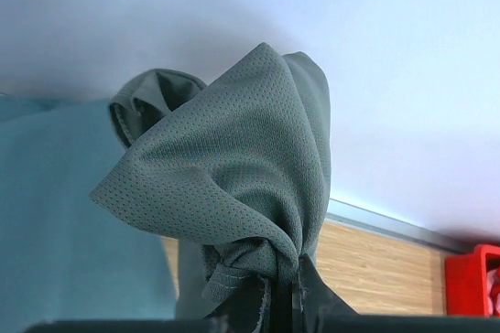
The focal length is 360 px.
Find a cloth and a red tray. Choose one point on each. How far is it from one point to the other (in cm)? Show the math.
Cloth: at (222, 170), depth ≈ 10.3 cm
Red tray: at (467, 291), depth ≈ 59.6 cm
Offset across the image ≈ 34.1 cm
Depth offset = 59.6 - 10.3 = 49.3 cm
Distance = √(offset across the image² + depth offset²) = √(34.1² + 49.3²) = 59.9 cm
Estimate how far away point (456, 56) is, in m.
0.22
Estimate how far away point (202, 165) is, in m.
0.10
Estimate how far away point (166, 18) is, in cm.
21.2
